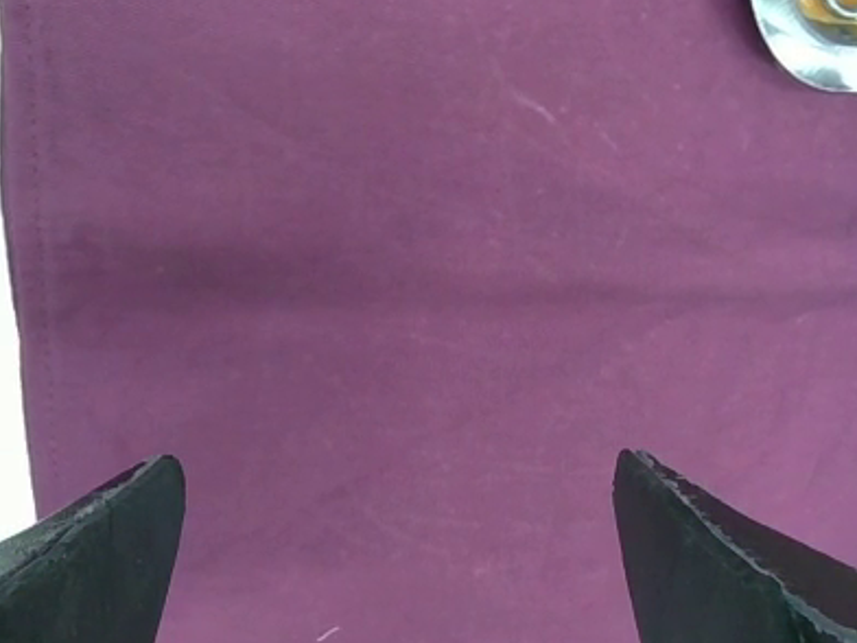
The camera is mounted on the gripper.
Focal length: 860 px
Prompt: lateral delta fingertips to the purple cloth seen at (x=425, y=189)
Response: Right by 0.3 cm

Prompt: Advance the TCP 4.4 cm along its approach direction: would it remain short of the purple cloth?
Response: Yes

